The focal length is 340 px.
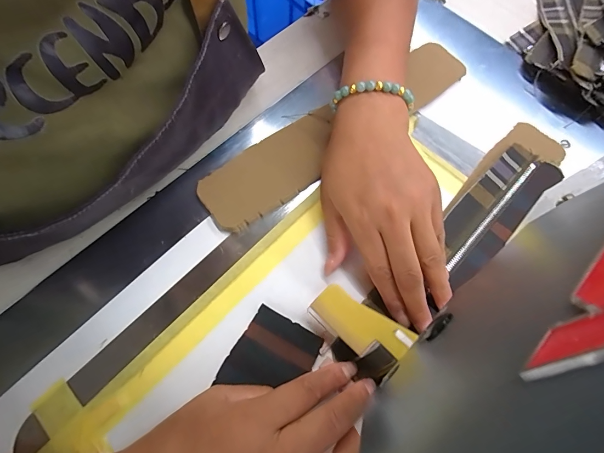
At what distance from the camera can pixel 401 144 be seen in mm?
251

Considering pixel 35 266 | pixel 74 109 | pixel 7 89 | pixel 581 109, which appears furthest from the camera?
pixel 581 109

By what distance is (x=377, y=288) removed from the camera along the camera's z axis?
25.3cm

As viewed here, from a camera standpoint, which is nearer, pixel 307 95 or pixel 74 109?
pixel 74 109

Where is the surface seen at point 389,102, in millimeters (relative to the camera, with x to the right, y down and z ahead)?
(68, -96, 262)

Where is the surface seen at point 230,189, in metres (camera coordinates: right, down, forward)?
(-0.059, -0.030, 0.275)

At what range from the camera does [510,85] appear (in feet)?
1.200

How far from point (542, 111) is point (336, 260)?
0.902 ft

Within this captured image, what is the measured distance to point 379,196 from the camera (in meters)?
0.236

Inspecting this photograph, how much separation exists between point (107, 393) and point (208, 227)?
0.135 meters

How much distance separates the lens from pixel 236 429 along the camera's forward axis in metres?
0.181

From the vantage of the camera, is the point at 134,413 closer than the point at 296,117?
Yes

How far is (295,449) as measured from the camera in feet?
0.594

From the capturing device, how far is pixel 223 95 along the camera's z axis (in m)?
0.260

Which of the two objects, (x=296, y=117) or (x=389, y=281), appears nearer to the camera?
(x=389, y=281)

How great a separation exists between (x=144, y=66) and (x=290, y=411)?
0.231m

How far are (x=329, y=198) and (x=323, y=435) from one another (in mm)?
158

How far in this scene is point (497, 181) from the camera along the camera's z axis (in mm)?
302

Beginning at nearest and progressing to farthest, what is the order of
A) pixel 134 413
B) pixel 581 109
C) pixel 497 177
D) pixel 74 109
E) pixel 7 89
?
pixel 7 89, pixel 74 109, pixel 134 413, pixel 497 177, pixel 581 109

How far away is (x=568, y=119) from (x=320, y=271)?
0.293 meters

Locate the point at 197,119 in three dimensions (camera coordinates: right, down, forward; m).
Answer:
(-0.080, -0.081, 0.254)

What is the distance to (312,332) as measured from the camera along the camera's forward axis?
0.250 meters

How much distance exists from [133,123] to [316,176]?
143 millimetres
